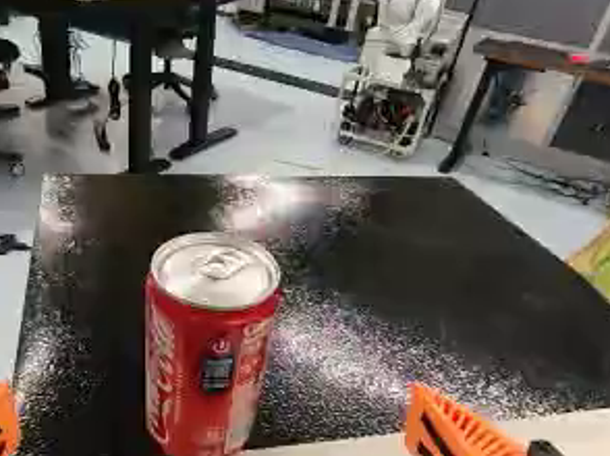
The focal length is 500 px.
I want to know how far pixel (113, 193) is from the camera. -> The camera is 18.9 in from pixel (113, 193).
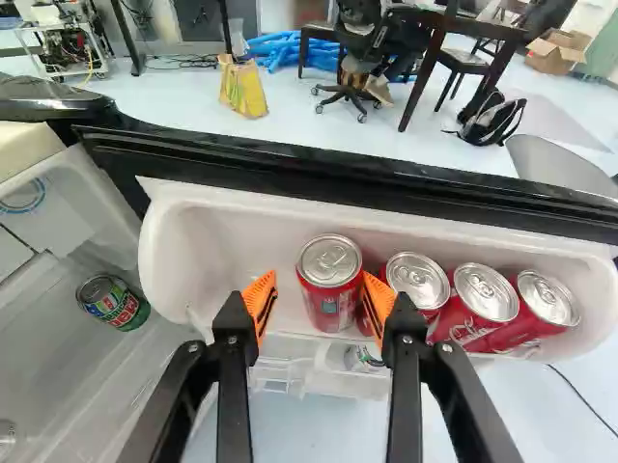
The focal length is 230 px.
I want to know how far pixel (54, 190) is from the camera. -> The camera is 7.7 in from pixel (54, 190).
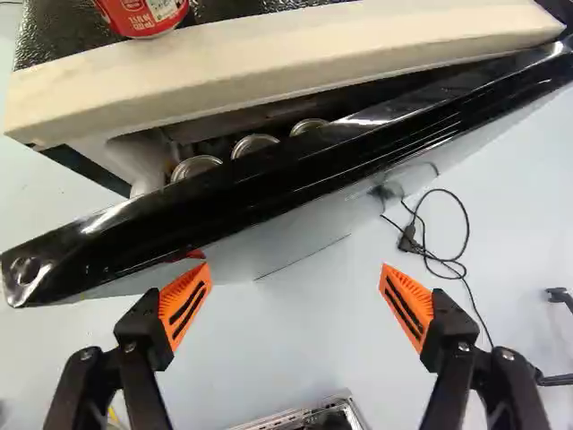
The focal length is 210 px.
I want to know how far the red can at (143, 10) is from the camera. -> The camera is 4.9 in from the red can at (143, 10).
